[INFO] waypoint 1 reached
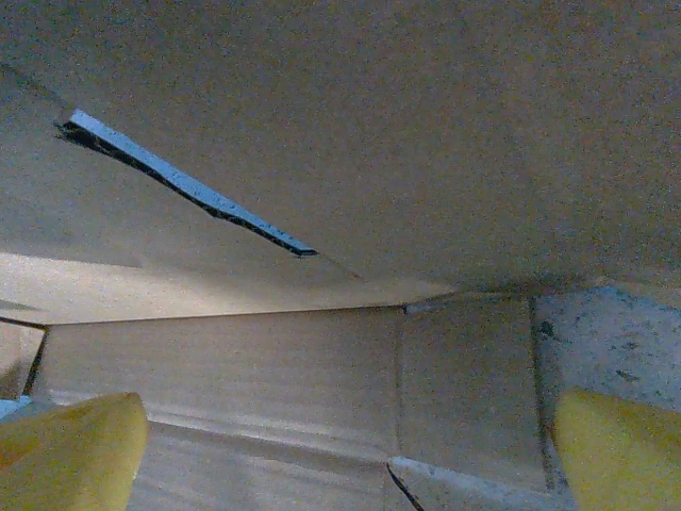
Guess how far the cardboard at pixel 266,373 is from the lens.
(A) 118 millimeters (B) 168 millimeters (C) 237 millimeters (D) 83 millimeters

B

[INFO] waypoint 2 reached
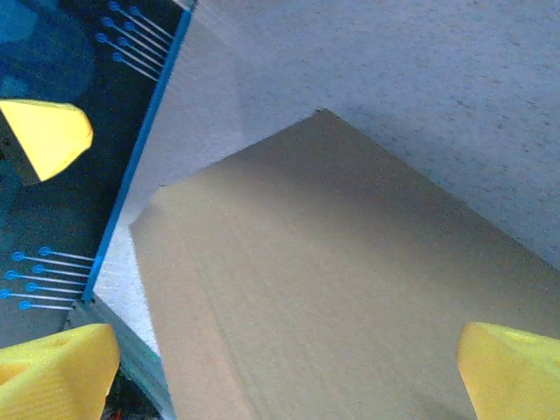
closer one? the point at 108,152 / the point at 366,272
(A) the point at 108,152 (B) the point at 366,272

B

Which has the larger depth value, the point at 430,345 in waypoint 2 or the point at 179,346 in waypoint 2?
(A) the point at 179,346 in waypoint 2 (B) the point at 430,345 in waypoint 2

A

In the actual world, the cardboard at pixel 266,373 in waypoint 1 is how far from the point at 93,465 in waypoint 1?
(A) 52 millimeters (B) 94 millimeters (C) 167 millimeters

B

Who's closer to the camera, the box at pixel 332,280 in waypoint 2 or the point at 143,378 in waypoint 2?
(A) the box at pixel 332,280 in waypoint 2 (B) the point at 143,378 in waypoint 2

A

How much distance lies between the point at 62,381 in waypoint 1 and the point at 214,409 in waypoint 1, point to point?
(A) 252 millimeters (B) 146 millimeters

B

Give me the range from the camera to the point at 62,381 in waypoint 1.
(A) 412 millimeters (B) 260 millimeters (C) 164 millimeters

B

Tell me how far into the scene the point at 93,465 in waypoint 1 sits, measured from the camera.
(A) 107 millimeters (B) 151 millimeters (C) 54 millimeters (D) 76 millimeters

D

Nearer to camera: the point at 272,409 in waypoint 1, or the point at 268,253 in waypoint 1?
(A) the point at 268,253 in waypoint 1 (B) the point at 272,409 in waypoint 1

A

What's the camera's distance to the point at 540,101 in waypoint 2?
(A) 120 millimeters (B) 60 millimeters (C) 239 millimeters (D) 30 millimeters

C

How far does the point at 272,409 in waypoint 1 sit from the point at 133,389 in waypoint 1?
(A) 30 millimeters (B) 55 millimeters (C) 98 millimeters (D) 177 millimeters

C

